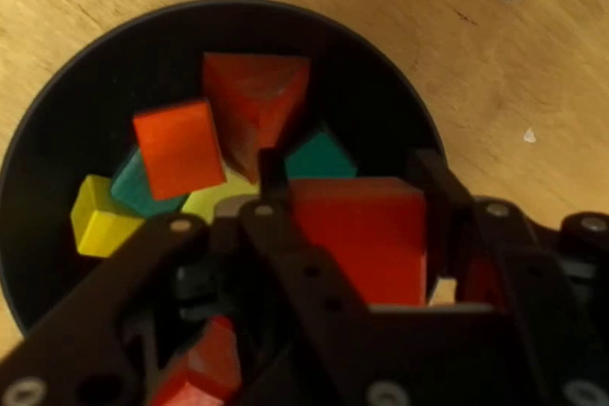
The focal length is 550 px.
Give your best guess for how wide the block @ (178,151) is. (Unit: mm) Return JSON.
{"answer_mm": 29}

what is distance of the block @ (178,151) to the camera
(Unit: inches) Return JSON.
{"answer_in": 8.0}

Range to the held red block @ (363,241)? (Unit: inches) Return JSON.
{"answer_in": 6.0}

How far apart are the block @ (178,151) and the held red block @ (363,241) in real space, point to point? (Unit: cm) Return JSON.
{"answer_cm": 8.1}

